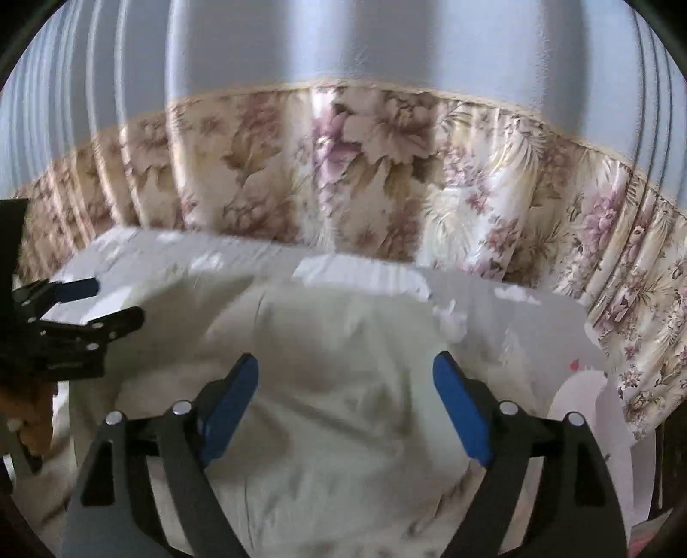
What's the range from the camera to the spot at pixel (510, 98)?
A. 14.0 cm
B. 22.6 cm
B
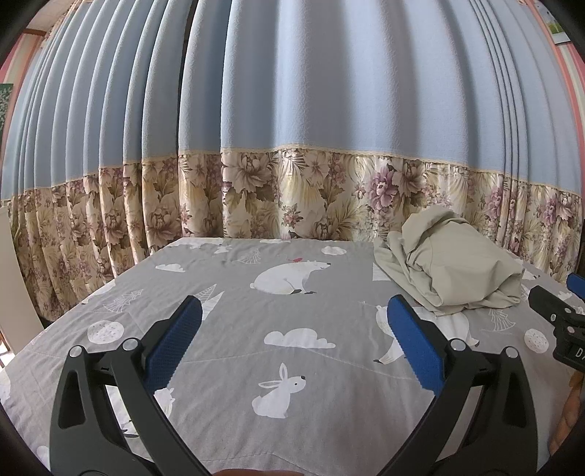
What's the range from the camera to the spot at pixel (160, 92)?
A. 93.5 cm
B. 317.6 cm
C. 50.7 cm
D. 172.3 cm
C
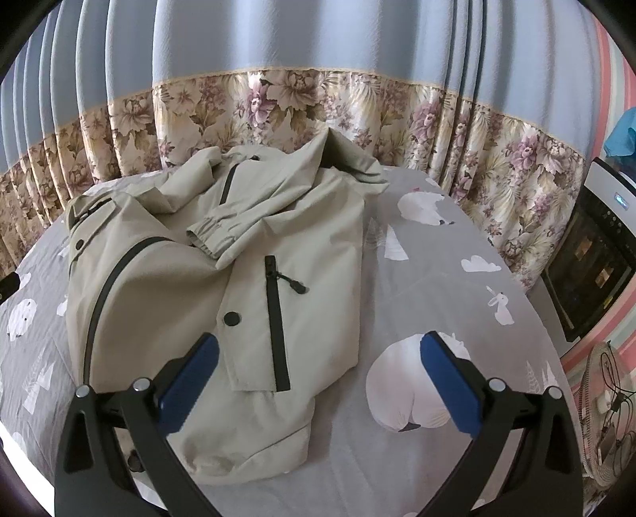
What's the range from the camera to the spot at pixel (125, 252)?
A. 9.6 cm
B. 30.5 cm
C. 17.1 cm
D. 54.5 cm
C
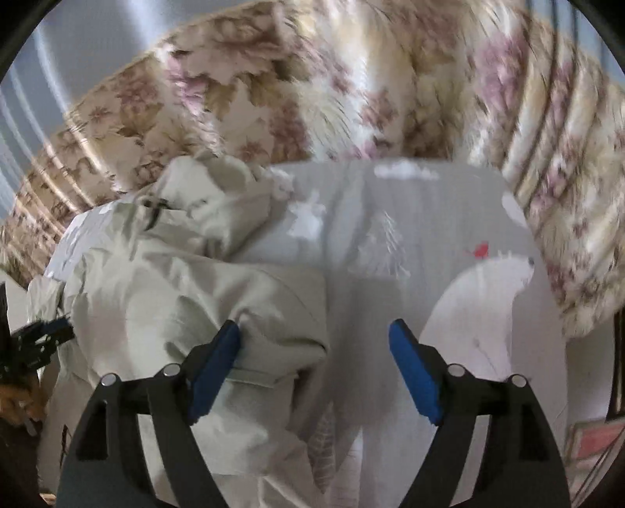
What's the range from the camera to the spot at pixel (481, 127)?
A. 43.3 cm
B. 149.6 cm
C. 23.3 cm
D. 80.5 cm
C
